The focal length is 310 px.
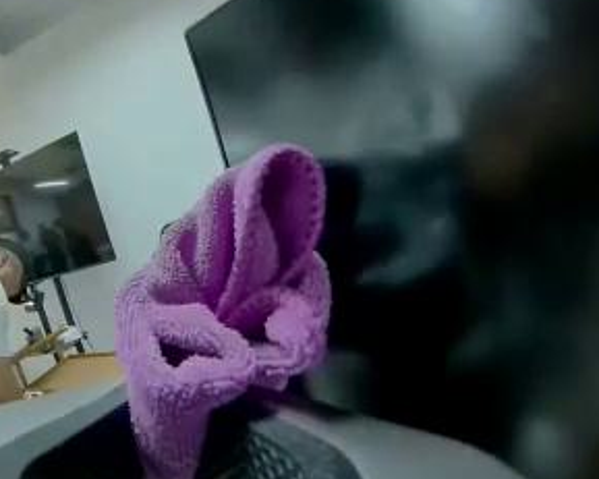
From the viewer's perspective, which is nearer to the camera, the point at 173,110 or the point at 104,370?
the point at 104,370

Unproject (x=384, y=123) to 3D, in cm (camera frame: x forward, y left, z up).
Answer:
(8.7, -2.5, 3.1)

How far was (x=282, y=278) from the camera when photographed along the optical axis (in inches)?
3.99

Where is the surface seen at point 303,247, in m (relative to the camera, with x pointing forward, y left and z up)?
(0.100, -0.001, -0.003)

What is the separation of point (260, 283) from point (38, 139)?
7.256 ft

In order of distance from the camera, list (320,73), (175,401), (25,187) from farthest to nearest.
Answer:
1. (25,187)
2. (320,73)
3. (175,401)

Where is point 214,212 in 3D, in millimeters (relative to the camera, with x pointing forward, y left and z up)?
(94, 26, 8)

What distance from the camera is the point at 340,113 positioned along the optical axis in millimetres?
90

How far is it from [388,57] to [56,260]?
5.613 ft

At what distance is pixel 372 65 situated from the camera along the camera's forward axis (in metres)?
0.08

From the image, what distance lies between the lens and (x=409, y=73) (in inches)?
3.26

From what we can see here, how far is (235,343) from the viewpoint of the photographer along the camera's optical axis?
0.08m

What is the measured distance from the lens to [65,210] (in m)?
1.22

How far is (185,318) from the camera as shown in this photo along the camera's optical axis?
0.08m

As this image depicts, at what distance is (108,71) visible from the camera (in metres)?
1.49

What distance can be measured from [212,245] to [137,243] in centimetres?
180.7

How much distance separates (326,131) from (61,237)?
1642 mm

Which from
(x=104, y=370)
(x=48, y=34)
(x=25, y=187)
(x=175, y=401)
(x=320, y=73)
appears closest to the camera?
(x=175, y=401)

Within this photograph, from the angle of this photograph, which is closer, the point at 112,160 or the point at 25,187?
the point at 25,187

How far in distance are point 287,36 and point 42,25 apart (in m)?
2.48

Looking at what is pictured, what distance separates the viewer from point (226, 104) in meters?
0.10

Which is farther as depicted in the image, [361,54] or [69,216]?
[69,216]

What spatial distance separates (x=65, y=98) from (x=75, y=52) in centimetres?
31.9
